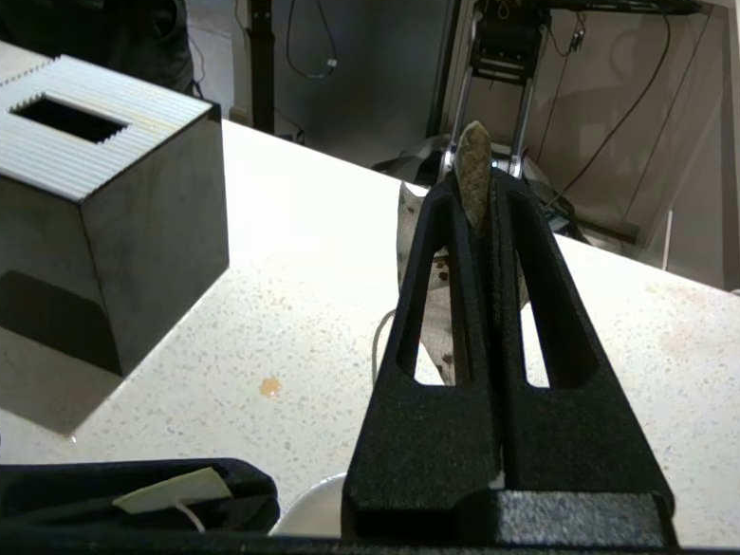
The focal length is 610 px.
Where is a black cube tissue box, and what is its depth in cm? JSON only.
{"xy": [65, 203], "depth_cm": 33.4}
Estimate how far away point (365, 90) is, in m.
1.768
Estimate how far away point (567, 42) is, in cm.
149.1
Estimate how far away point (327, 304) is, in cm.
49.9
